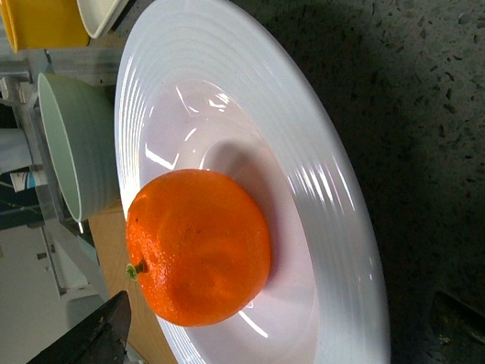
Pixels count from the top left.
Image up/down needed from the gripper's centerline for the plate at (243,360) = Down.
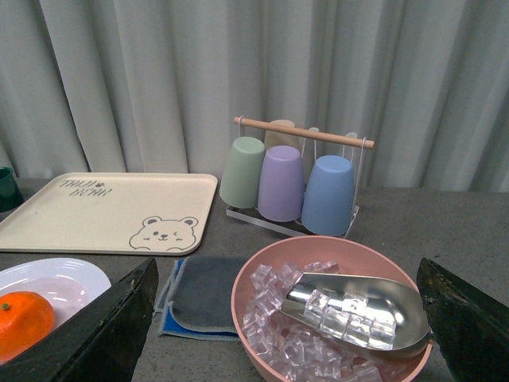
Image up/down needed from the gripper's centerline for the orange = Down.
